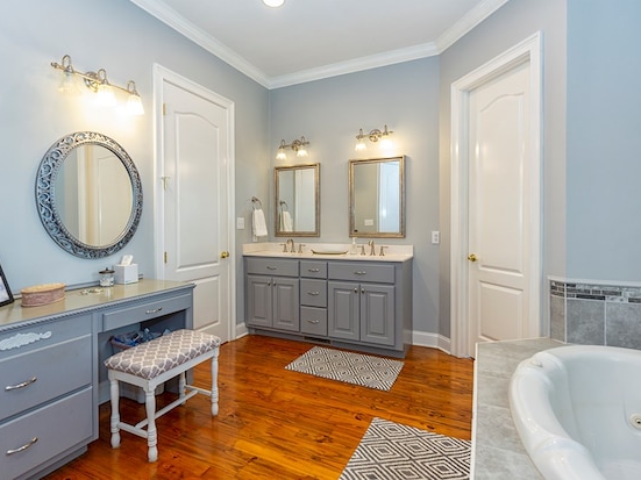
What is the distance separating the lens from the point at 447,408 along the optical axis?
2.19 metres

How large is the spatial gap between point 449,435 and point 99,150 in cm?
265

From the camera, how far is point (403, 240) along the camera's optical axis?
134 inches

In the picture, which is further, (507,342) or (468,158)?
(468,158)

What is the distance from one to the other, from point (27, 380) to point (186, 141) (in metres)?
2.03

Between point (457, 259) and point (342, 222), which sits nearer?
point (457, 259)

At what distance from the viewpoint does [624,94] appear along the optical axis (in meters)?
1.85

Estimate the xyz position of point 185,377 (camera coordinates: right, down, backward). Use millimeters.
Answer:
(-911, 924, -2278)

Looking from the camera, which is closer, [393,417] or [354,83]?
[393,417]

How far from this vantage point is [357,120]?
356cm

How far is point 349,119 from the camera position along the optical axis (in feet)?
11.8

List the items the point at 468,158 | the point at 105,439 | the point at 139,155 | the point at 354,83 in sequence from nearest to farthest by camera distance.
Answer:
1. the point at 105,439
2. the point at 139,155
3. the point at 468,158
4. the point at 354,83

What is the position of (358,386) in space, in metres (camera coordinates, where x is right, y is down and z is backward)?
(0.27, 1.04, -2.47)

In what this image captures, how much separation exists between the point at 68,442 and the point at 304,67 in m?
3.58

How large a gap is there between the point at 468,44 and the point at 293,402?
3.02 metres

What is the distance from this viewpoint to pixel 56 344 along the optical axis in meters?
1.47

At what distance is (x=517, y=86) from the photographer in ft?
8.19

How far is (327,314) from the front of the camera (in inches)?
126

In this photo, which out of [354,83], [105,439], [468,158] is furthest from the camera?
[354,83]

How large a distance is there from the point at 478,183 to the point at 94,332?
2.84 m

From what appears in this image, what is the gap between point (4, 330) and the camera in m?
1.30

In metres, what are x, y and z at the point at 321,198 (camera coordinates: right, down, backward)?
(0.01, -0.45, -3.72)

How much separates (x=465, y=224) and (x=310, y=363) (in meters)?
1.75
